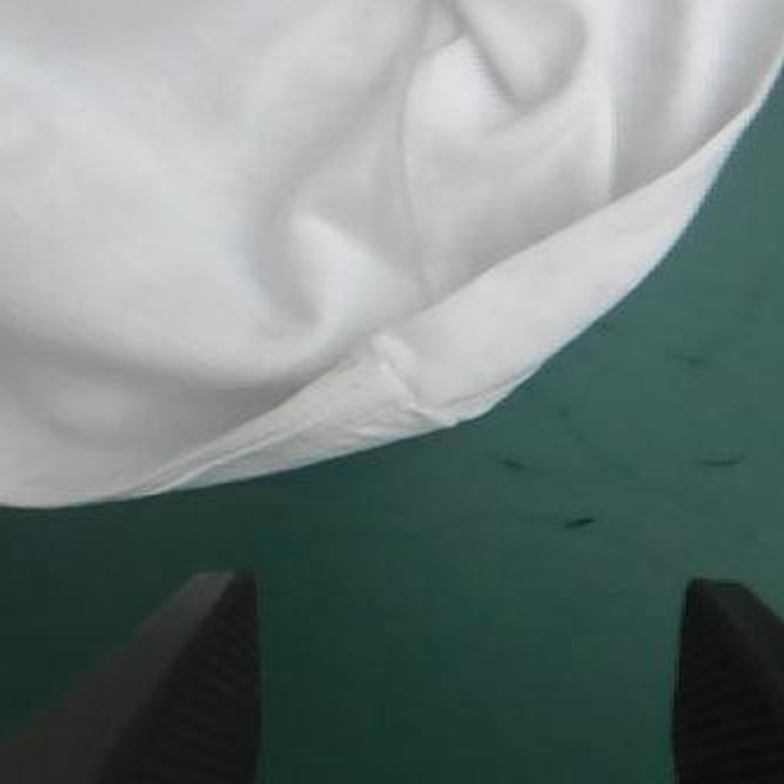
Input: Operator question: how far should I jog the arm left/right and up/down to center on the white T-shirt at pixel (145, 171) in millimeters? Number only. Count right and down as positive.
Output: (-58, -31)
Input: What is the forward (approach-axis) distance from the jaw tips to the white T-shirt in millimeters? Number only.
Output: 105
